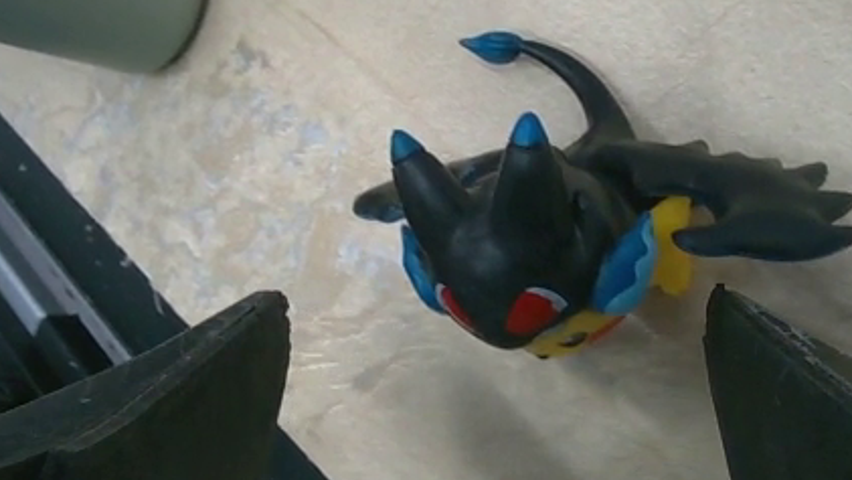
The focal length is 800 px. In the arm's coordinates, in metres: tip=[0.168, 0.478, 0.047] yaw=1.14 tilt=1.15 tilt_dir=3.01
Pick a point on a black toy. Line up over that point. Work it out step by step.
Black toy: pixel (535, 244)
Where the gripper would land: (492, 310)
Offset right in the image ≈ 0.025 m
Offset up in the image ≈ 0.007 m
Image right, in the arm's axes = (cos(yaw), sin(yaw)) = (cos(1.14), sin(1.14)) = (0.418, 0.909)
Image up, in the arm's axes = (-sin(yaw), cos(yaw)) = (-0.909, 0.418)
Move = offset right × image right + offset up × image up = 0.025 × (0.418, 0.909) + 0.007 × (-0.909, 0.418) = (0.004, 0.026) m
Target = tip + move = (0.168, 0.478) + (0.004, 0.026) = (0.172, 0.504) m
Length of the move = √(0.004² + 0.026²) = 0.026 m
Already lined up (within 0.02 m)? 0.026 ≥ 0.02, so no
